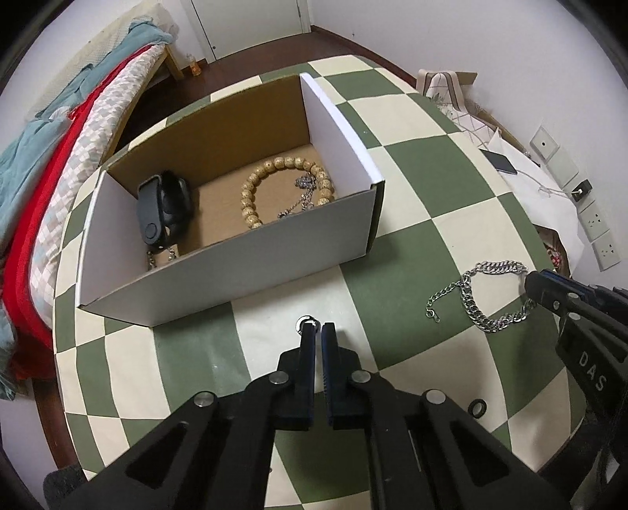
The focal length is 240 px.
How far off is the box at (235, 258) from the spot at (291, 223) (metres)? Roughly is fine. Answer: approximately 0.03 m
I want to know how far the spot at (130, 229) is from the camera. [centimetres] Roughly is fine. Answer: approximately 16 cm
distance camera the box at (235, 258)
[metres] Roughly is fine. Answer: approximately 0.11 m
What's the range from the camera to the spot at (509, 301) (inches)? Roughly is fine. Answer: approximately 5 in
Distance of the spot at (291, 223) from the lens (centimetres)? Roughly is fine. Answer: approximately 9 cm
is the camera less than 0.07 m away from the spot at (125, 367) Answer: no
